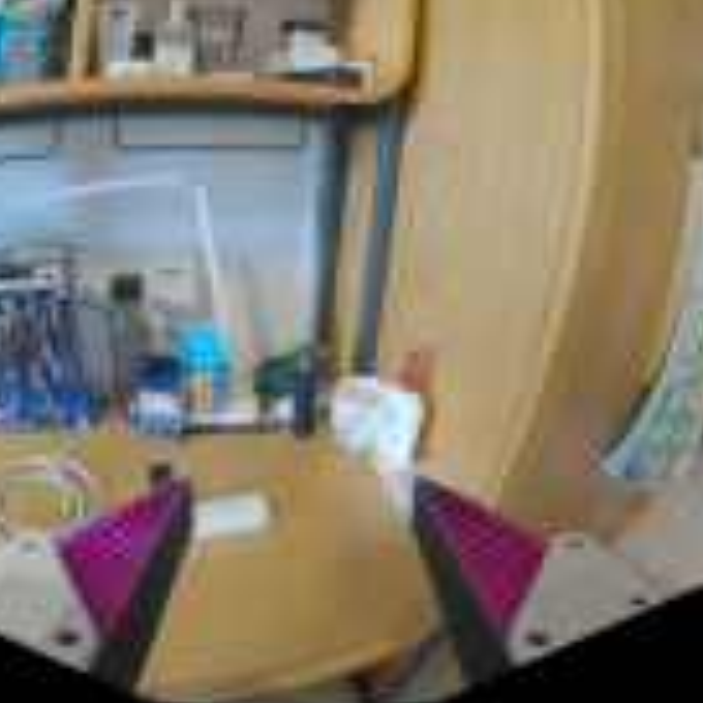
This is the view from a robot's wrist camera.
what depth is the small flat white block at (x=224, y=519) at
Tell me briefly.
0.538 metres or so.
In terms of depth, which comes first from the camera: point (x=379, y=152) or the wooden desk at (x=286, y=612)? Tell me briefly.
The wooden desk at (x=286, y=612), by the look of it.
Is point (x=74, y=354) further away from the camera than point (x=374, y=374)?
no
